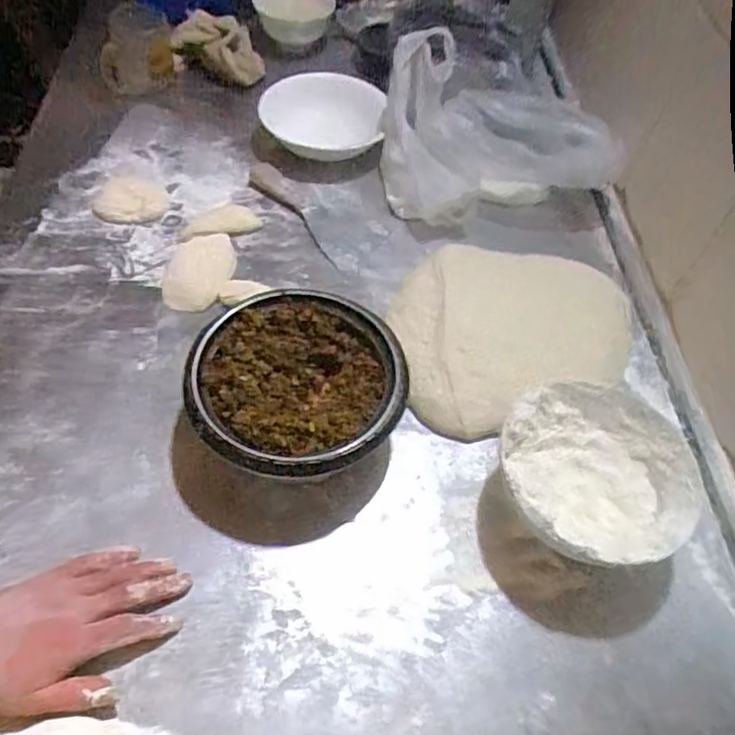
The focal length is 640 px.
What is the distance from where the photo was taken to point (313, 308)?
2.016 ft

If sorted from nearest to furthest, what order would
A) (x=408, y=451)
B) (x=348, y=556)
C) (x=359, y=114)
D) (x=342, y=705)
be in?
(x=342, y=705), (x=348, y=556), (x=408, y=451), (x=359, y=114)

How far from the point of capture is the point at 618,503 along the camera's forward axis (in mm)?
578

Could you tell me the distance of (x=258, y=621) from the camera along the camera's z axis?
20.62 inches

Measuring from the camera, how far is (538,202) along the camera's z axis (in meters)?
0.798

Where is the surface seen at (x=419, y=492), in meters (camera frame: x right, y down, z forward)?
(0.049, 0.117, 0.602)

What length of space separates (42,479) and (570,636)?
481 mm

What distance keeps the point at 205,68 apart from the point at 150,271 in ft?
1.274

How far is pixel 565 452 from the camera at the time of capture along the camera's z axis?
590mm

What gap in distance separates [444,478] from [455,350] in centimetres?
13.3

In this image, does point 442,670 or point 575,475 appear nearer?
point 442,670

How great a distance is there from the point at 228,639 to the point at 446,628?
178 millimetres

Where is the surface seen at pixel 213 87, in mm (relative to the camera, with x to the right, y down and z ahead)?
(-234, -425, 966)

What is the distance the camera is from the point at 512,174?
777 mm

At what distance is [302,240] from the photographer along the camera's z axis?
0.778 m

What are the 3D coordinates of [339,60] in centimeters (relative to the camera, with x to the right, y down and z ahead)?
(-4.8, -52.1, 108.6)

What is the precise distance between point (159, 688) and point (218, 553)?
0.111 meters

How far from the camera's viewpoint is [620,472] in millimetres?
588

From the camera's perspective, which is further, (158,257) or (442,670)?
(158,257)

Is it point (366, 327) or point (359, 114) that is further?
point (359, 114)

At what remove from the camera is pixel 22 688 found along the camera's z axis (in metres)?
0.453

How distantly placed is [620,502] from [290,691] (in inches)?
12.73

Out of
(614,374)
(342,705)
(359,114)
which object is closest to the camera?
(342,705)
